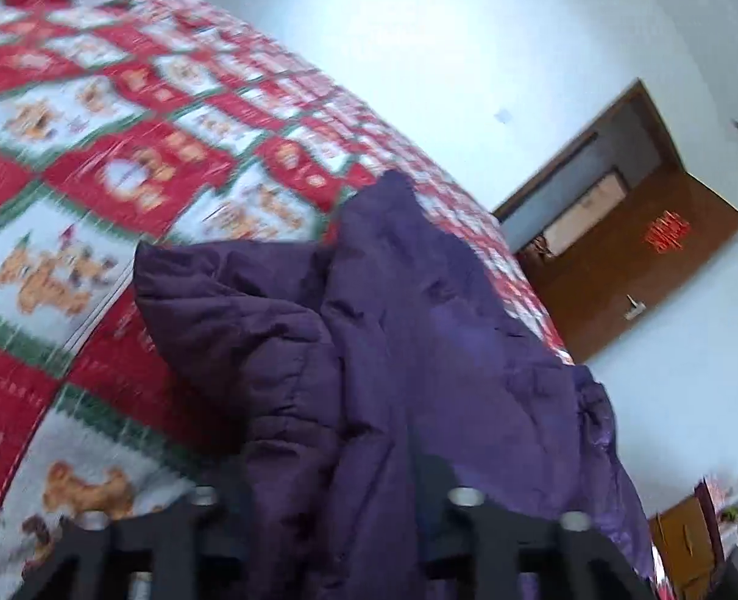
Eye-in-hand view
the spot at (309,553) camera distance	0.087 meters
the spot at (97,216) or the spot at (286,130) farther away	the spot at (286,130)
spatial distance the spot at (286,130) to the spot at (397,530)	0.442 meters
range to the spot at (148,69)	0.299 meters
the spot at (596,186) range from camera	3.830 meters
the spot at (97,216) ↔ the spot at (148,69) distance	0.271 meters
